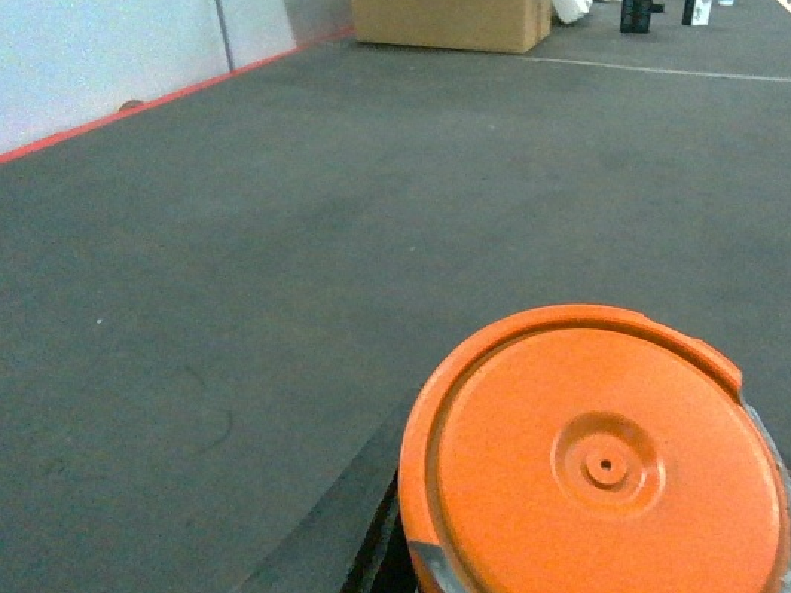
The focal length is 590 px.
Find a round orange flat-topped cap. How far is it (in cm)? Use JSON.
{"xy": [589, 468], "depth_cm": 6.6}
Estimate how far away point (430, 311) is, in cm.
52.9
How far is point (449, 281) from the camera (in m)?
0.570
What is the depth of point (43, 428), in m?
0.411
